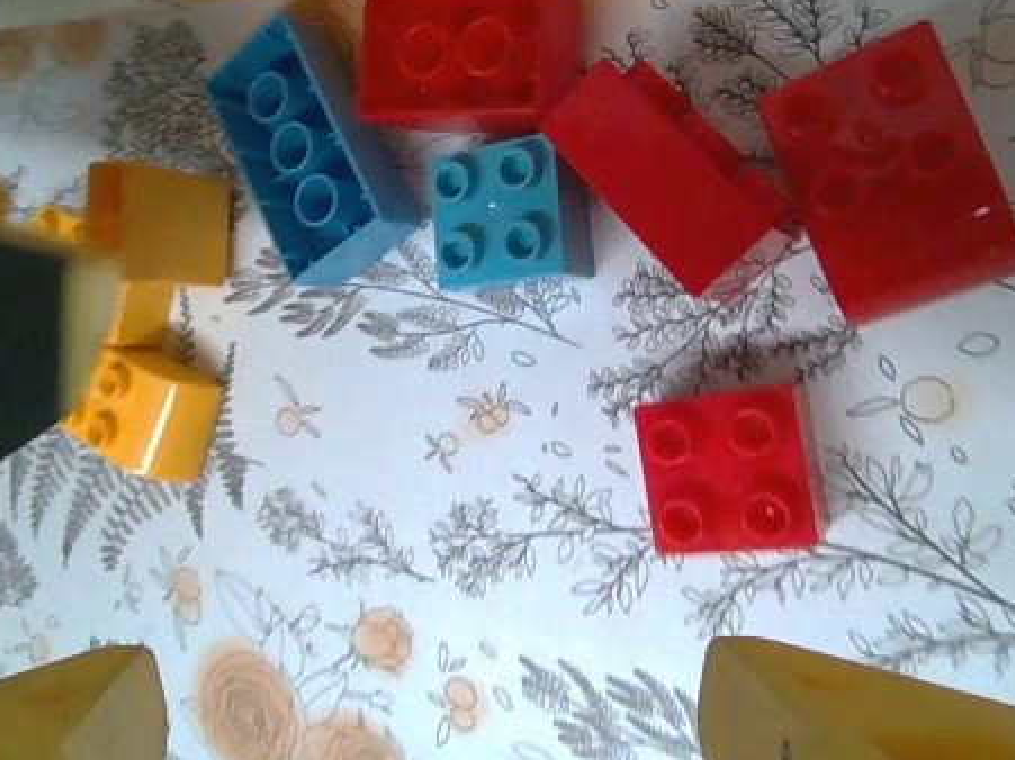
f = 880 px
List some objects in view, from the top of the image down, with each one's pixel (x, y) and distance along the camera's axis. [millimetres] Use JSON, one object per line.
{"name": "red toy brick", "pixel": [644, 77], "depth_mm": 170}
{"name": "red toy brick", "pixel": [638, 160], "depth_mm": 168}
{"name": "blue toy brick", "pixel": [329, 192], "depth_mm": 226}
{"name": "blue toy brick", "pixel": [507, 212], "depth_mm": 196}
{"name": "yellow toy brick", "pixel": [163, 223], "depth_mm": 235}
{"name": "red toy brick", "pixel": [725, 473], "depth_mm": 172}

